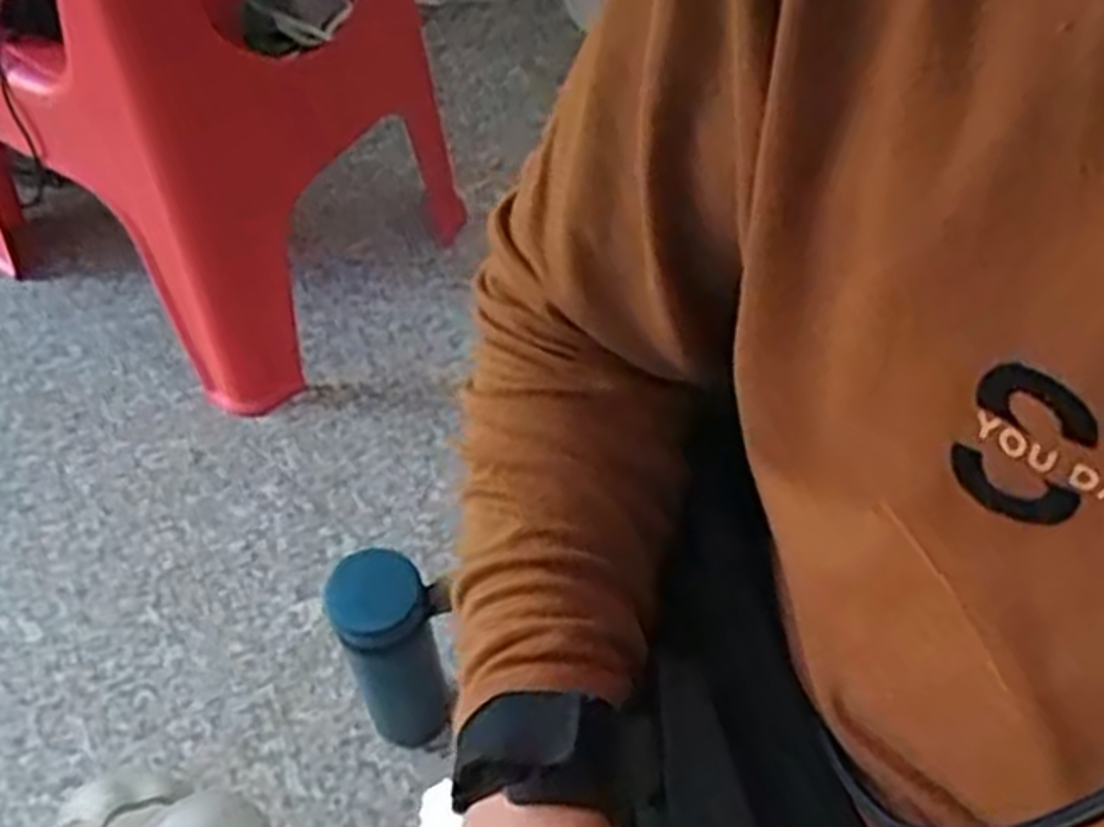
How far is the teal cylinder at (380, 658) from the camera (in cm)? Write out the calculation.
Endpoints: (357, 551), (439, 737)
Physical size ≈ 15.2 cm
Size in the image = √((439 − 357)² + (737 − 551)²) = 203 px
Focal length ≈ 1130 px
Depth = focal length × physical size ÷ size in the image = 1130 × 15.2 ÷ 203 = 84.6 cm
